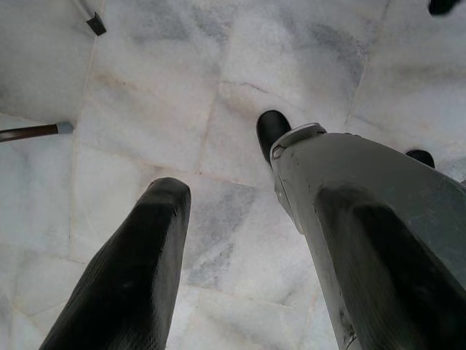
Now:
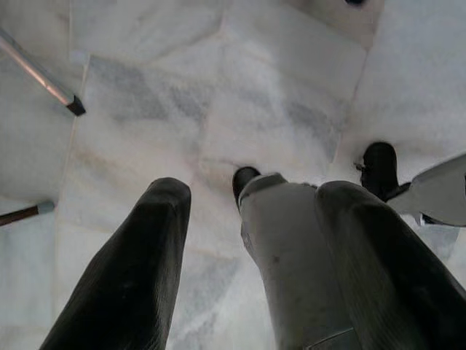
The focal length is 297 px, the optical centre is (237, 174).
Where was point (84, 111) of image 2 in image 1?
[104, 31]
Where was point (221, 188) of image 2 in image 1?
[242, 112]
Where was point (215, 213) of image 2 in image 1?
[235, 138]
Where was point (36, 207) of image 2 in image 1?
[55, 125]
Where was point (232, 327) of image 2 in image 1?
[249, 260]
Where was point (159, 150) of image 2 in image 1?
[179, 72]
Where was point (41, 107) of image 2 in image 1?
[62, 26]
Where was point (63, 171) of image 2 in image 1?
[83, 93]
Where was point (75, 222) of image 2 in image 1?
[93, 146]
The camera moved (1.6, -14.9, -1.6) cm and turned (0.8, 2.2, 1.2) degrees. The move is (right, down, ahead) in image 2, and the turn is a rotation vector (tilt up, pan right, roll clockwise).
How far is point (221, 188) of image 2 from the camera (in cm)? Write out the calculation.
In image 1: (242, 112)
Lens distortion: small
With the camera's turn undone = (242, 112) rotated by (-0.8, -2.2, -1.2) degrees = (229, 116)
Shift in y = 116 - 188 = -72 px
Pixels from centre = 116 - 174 = -58 px
Depth = (focal length * move down - pixels from centre * move ahead) / shift = (297 * (-14.9) - (-58) * (-1.6)) / (-72) = (-4425.3 - 92.8) / (-72) = -4518.1 / (-72) = 62.8 cm
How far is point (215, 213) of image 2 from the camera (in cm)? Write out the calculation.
In image 1: (235, 138)
Lens distortion: small
With the camera's turn undone = (235, 138) rotated by (-0.8, -2.2, -1.2) degrees = (223, 142)
Shift in y = 142 - 213 = -71 px
Pixels from centre = 142 - 174 = -32 px
Depth = (focal length * move down - pixels from centre * move ahead) / shift = (297 * (-14.9) - (-32) * (-1.6)) / (-71) = (-4425.3 - 51.2) / (-71) = -4476.5 / (-71) = 63.0 cm
